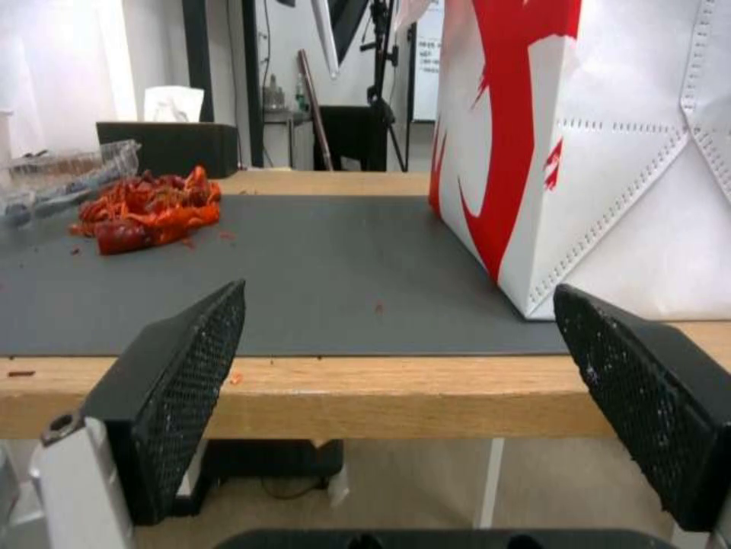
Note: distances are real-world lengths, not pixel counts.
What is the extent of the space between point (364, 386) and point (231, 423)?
0.225 ft

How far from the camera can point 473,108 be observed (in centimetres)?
30.0

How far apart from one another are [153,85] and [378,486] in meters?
1.031

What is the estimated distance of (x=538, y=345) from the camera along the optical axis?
214 millimetres

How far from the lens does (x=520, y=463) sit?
1.259 meters

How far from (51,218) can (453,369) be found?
450 millimetres

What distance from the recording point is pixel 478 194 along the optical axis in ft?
0.982

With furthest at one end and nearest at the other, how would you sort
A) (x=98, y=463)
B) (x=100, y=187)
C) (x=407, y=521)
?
(x=407, y=521)
(x=100, y=187)
(x=98, y=463)

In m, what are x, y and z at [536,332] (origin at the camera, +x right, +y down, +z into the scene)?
(0.104, 0.025, 0.225)

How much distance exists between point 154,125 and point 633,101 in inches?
29.07

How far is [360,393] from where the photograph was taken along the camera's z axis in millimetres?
181

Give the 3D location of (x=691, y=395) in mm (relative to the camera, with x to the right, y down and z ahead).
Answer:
(62, 17, 70)

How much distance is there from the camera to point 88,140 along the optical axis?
0.760 m

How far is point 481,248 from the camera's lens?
11.82 inches

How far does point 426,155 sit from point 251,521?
2.129 metres

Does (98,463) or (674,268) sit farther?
(674,268)

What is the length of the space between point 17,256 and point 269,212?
0.848ft

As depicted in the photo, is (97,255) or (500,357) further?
(97,255)

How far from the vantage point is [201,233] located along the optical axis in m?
0.414

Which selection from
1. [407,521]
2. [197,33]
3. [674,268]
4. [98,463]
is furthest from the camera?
[407,521]

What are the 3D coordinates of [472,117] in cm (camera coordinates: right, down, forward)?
(8.6, -9.9, 30.1)

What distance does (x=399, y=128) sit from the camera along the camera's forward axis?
8.509 ft
